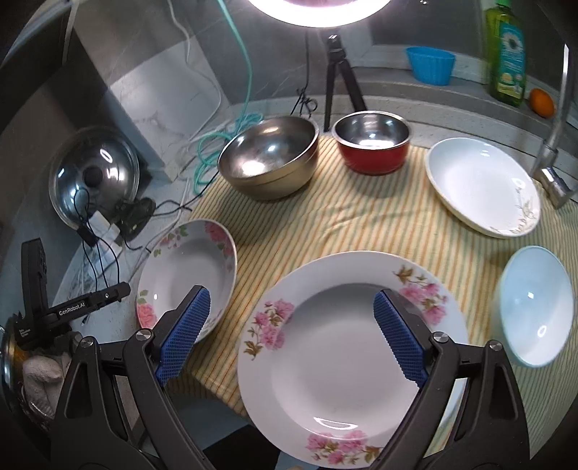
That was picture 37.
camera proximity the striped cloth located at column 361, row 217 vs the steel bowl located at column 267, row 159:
The striped cloth.
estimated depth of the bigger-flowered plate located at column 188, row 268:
0.295 metres.
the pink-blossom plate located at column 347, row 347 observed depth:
0.177 metres.
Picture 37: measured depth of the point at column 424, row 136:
0.351 metres.
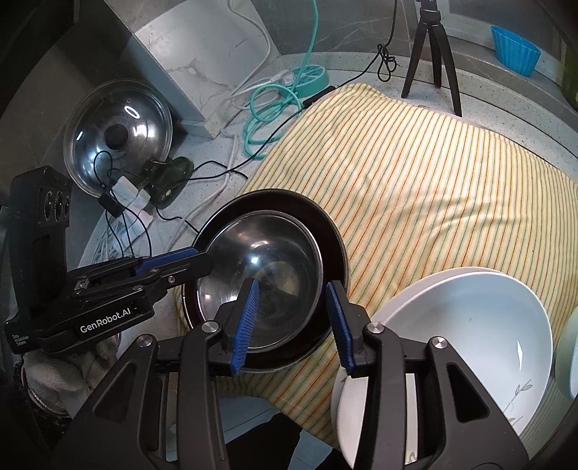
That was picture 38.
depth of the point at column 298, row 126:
0.309 metres.
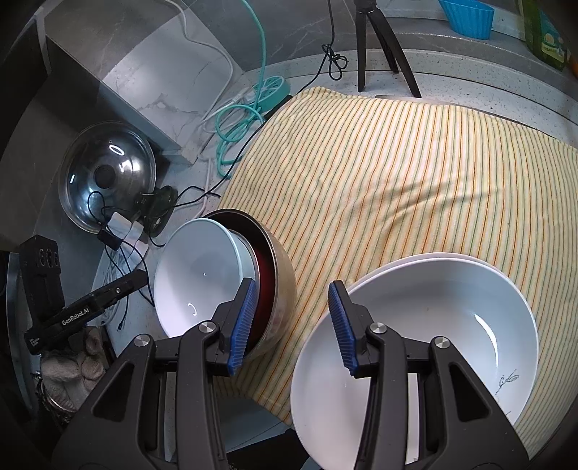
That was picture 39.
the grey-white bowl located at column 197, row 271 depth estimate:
0.186 metres.
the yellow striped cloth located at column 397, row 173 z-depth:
0.207 metres.
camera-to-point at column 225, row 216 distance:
0.191 metres.
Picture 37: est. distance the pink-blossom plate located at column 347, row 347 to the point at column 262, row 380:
0.082 metres.
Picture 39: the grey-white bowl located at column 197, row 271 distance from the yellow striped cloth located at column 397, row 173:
0.218 metres.
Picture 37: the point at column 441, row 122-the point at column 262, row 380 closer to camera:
The point at column 262, row 380.
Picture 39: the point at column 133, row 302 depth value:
0.411 metres.
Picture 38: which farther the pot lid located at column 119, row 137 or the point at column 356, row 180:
The pot lid located at column 119, row 137.
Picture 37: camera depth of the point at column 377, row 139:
0.295 metres.
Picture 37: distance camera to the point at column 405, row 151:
0.242 metres.
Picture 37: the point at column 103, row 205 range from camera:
0.459 metres.
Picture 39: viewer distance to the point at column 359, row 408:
0.129 metres.
